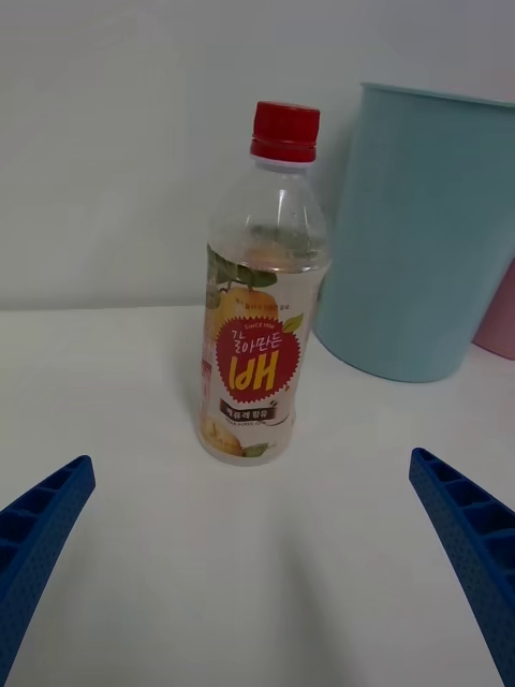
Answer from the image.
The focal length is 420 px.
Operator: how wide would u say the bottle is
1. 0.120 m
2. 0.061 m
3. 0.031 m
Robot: 2. 0.061 m
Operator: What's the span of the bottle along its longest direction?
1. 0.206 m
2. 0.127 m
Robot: 1. 0.206 m
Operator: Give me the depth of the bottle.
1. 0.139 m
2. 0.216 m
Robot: 2. 0.216 m
